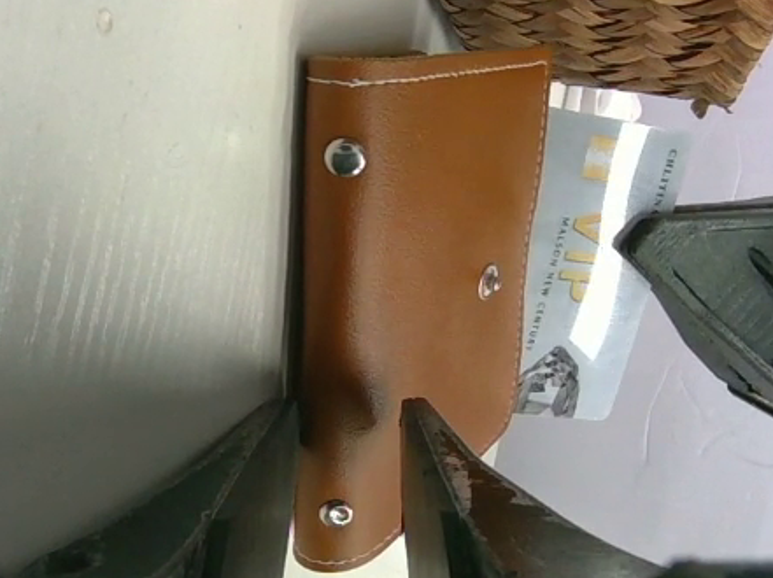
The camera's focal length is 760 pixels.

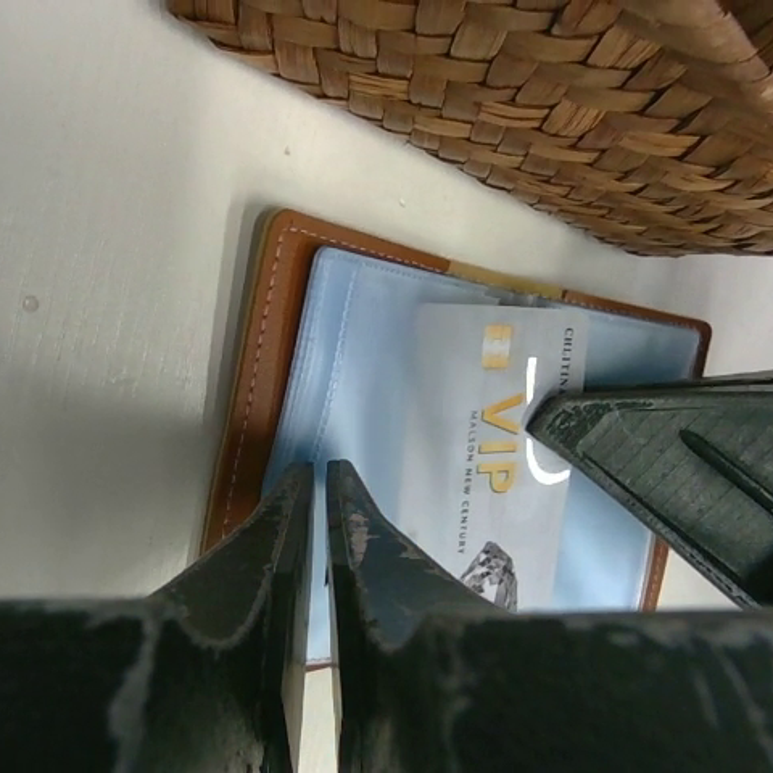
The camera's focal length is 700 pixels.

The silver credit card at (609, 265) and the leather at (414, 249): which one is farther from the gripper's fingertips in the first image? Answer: The silver credit card.
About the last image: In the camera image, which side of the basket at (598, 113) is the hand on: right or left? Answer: Left.
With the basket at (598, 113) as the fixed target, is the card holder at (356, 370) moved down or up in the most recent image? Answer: Up.
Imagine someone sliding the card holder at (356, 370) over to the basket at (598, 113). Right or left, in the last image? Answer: Right.
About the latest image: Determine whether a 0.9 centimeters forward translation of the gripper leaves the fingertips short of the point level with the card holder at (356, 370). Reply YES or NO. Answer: YES.
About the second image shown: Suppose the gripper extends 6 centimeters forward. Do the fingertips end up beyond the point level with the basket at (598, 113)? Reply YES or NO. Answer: YES.
